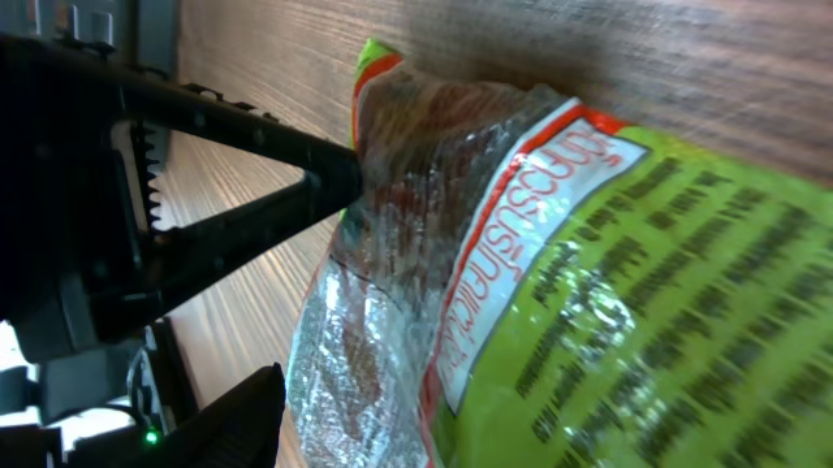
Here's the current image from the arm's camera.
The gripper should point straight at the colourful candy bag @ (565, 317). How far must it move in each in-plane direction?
Shift it 2.4 centimeters right and 3.2 centimeters up.
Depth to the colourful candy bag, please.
Close to 6.6 centimeters.
